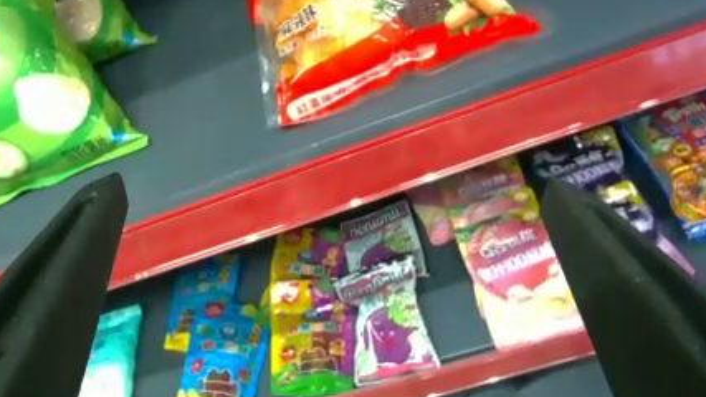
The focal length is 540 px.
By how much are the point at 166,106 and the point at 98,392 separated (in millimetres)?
486

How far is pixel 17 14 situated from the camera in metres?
0.365

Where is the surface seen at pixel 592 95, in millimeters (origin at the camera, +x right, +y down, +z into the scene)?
(139, -60, 341)

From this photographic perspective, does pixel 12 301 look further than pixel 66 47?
No

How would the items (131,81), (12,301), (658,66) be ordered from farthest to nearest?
1. (131,81)
2. (658,66)
3. (12,301)

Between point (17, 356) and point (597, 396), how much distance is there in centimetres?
101.9

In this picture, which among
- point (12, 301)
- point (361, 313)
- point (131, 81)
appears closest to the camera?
point (12, 301)

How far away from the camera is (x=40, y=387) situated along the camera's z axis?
0.079 metres

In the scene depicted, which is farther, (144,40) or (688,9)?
(144,40)

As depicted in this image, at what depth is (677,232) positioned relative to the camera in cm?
66.9

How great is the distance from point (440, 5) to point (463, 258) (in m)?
0.400

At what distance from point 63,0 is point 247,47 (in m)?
0.164

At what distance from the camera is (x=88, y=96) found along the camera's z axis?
1.241 feet

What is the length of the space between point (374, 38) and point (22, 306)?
294 millimetres

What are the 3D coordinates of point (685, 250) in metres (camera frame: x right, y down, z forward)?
(0.370, 0.060, 0.657)

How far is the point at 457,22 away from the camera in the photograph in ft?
1.141

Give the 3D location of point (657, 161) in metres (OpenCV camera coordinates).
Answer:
(0.364, -0.044, 0.706)

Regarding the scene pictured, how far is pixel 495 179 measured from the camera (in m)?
0.757

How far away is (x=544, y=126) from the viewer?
34.5 centimetres

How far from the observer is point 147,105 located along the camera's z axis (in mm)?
427

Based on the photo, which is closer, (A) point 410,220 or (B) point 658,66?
(B) point 658,66

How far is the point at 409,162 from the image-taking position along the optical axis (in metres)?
0.347

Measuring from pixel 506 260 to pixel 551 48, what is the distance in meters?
0.370
